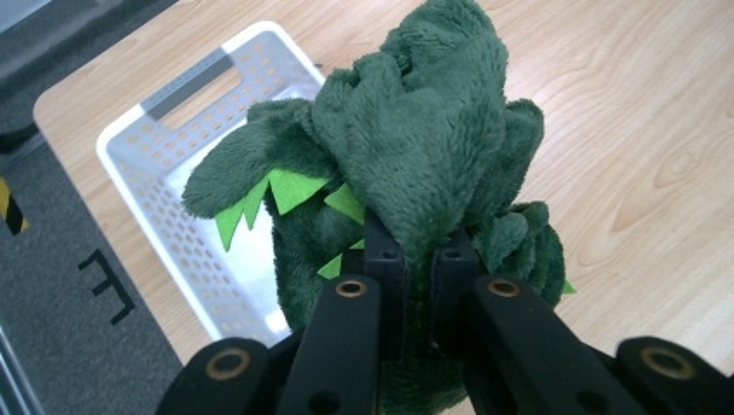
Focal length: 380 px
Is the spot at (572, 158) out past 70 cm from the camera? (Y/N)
N
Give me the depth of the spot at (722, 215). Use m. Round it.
0.31 m
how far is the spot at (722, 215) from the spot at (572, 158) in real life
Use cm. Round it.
13 cm
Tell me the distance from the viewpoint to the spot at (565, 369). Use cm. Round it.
5 cm
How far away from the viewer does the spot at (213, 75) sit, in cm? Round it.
31 cm
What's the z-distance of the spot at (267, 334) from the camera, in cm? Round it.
30 cm
